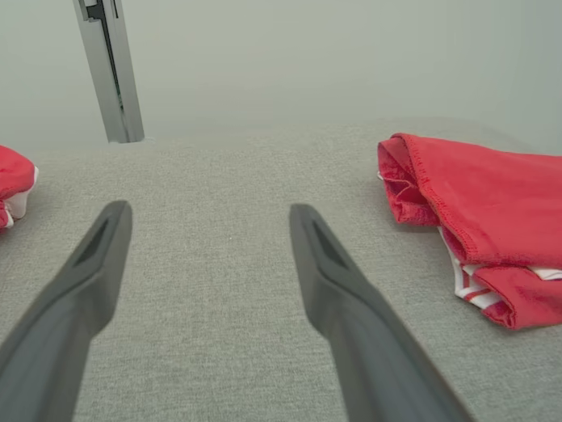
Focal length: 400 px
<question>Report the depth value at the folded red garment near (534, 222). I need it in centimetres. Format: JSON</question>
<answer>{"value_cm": 29.4}</answer>
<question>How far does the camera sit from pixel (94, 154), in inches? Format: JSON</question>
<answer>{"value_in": 16.1}</answer>
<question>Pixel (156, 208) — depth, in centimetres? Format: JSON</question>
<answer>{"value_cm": 32.1}</answer>
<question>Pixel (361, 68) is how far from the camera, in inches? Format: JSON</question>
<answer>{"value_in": 29.3}</answer>
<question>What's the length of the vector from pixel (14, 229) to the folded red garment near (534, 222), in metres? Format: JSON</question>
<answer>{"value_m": 0.375}</answer>
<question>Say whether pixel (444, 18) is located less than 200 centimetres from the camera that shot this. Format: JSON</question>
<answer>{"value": true}</answer>
